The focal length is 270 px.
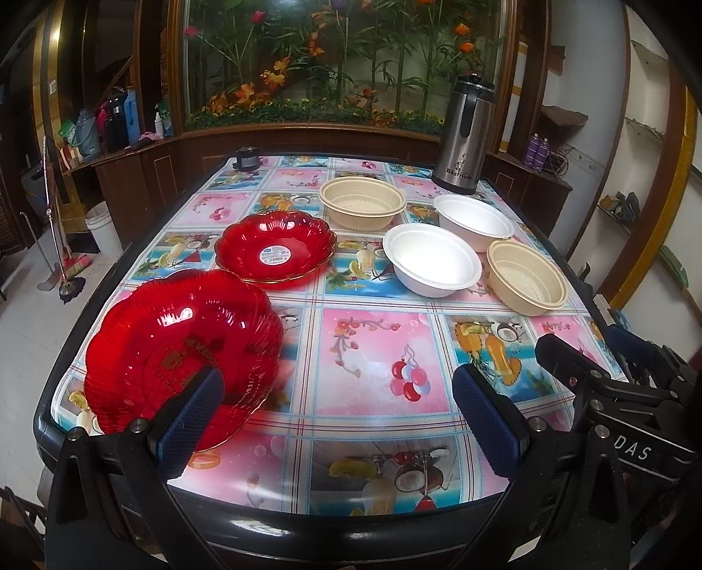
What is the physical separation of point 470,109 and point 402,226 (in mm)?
376

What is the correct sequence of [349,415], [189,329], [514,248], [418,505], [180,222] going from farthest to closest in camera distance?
[180,222], [514,248], [189,329], [349,415], [418,505]

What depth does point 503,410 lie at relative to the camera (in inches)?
2.83

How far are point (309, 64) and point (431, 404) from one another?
147.8 centimetres

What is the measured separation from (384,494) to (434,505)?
0.146 feet

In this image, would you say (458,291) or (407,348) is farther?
(458,291)

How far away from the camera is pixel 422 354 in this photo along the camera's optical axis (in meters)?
0.268

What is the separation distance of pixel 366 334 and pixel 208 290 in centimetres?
17.4

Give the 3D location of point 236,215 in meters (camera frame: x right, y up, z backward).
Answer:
(-0.181, 0.131, -0.451)

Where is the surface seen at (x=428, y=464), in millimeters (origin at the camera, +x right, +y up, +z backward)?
(75, -146, -180)

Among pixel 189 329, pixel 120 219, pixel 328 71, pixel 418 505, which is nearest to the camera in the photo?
pixel 418 505

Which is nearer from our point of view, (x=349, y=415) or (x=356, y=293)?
(x=349, y=415)

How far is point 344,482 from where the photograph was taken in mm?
170

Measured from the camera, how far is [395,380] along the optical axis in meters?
0.243

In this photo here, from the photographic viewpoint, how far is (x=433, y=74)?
1052 mm

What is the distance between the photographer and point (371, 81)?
1.103 meters

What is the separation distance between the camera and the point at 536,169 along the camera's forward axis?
1.147 m

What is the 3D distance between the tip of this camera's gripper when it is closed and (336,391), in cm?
11.9

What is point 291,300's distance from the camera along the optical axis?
312 millimetres

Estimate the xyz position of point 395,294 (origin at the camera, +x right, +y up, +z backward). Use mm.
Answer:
(71, -8, -331)

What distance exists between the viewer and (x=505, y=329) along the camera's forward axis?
296 millimetres

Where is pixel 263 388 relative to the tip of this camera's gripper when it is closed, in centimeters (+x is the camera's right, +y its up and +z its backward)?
(-5.5, -4.1, -5.8)

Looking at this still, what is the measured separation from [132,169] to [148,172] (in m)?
0.106

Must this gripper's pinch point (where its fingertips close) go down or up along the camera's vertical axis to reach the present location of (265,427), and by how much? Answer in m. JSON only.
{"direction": "down", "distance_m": 0.083}

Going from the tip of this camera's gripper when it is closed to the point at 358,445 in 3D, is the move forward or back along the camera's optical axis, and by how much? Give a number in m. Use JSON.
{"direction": "forward", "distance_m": 0.064}

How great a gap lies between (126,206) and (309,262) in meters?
1.633

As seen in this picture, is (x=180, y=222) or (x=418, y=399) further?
(x=180, y=222)
